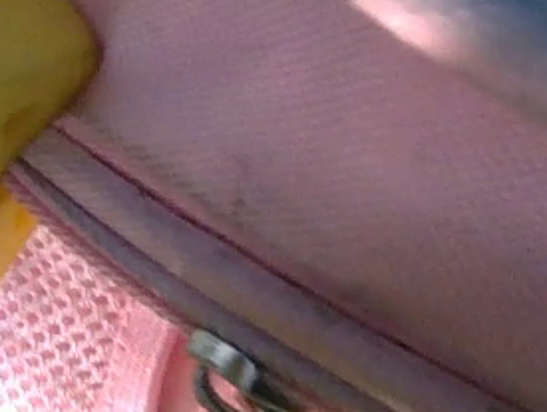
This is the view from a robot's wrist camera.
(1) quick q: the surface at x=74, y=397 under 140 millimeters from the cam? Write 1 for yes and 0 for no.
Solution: 1
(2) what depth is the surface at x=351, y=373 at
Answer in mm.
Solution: around 69 millimeters
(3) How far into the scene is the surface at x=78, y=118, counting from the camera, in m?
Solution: around 0.072 meters
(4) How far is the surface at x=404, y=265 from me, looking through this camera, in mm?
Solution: around 66 millimeters
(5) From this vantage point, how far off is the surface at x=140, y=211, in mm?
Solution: around 70 millimeters
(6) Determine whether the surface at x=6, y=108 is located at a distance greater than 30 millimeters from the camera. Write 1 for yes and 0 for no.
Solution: 1
